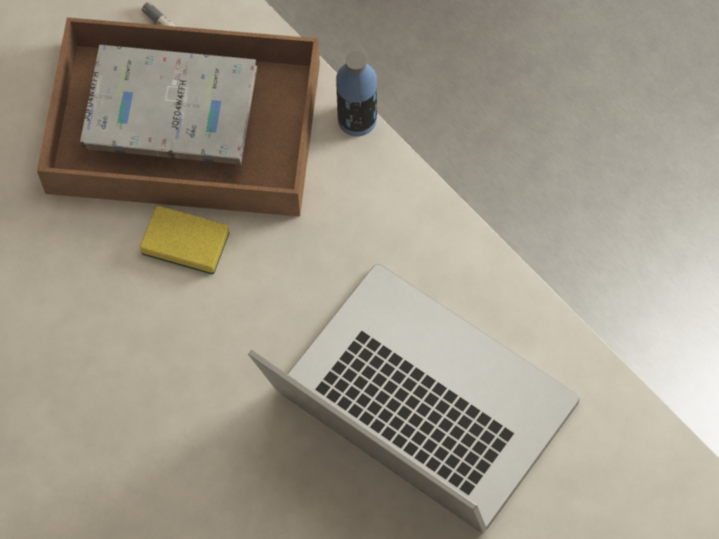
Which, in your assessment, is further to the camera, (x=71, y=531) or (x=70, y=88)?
(x=70, y=88)

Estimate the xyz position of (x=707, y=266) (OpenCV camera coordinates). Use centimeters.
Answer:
(69.6, -0.6, 376.3)

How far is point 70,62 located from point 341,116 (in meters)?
0.42

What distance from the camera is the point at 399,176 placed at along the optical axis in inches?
109.80

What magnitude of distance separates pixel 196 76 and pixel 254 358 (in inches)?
21.16

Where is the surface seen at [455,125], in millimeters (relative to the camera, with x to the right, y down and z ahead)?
(199, -299, 3900)

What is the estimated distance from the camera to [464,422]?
2.62 meters

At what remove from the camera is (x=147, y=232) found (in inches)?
107.43

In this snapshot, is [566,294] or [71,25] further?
[566,294]

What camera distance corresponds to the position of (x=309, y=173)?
2792 mm

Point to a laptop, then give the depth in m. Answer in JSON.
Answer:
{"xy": [427, 396], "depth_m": 2.633}

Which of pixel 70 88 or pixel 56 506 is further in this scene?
pixel 70 88

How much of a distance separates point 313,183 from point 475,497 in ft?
1.77

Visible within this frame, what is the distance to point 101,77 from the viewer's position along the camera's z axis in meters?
2.78

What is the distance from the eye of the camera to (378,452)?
8.129 ft

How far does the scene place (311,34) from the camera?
157.25 inches

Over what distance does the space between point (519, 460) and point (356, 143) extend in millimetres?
550

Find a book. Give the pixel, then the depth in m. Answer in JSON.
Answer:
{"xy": [169, 104], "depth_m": 2.761}

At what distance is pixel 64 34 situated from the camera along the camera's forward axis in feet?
9.21
